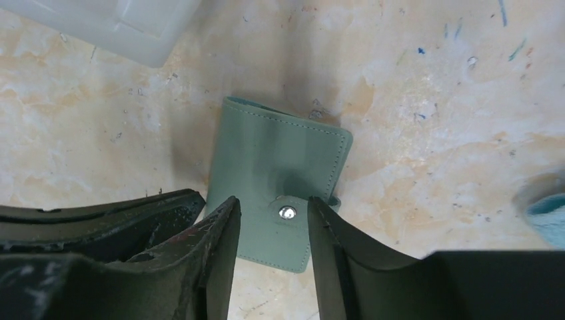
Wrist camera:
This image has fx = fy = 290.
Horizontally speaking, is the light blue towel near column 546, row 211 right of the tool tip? Yep
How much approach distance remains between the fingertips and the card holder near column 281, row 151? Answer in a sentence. Moving straight along its axis, the tool tip reaches the level of the card holder near column 281, row 151 after 3.0 cm.
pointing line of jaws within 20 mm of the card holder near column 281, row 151 Yep
